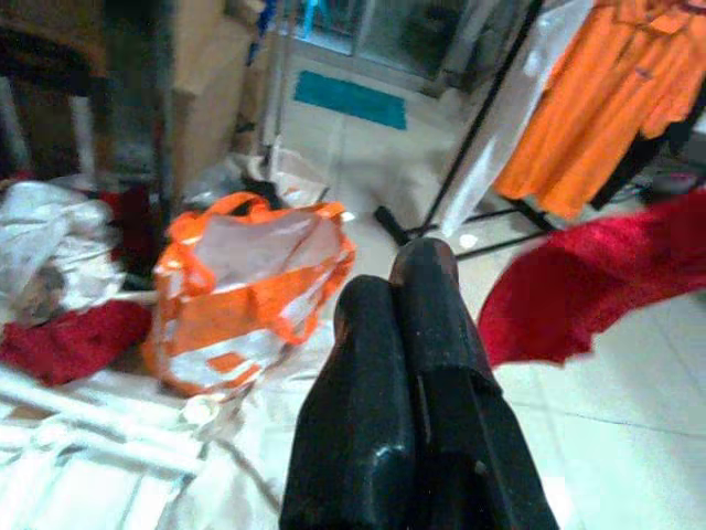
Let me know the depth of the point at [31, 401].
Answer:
Around 65.5 centimetres
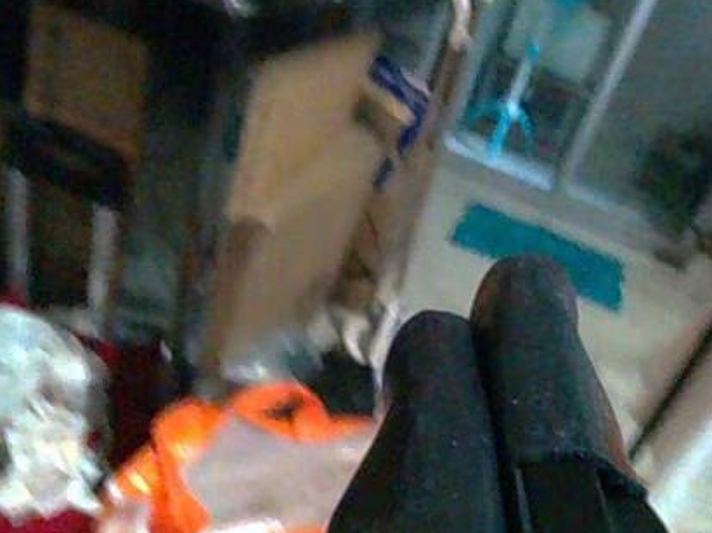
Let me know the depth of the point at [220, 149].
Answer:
Around 75.4 centimetres
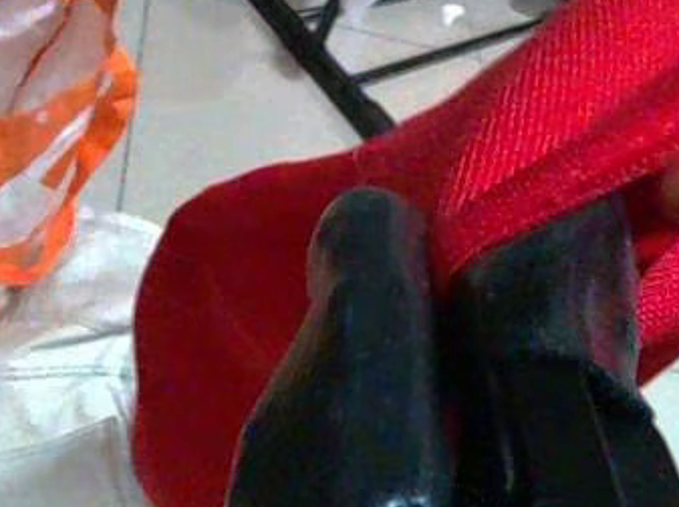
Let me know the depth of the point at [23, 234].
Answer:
Around 68.7 centimetres
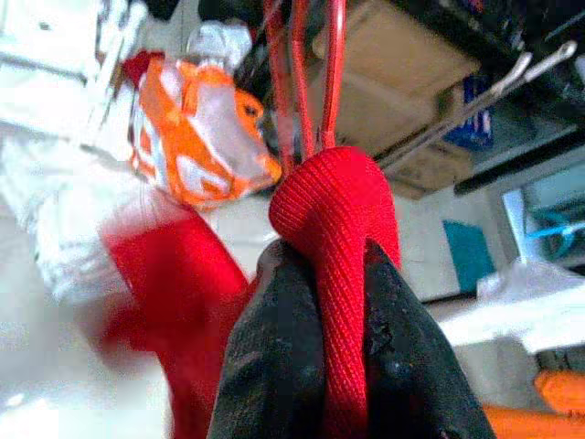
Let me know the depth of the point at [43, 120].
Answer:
Around 88.6 centimetres
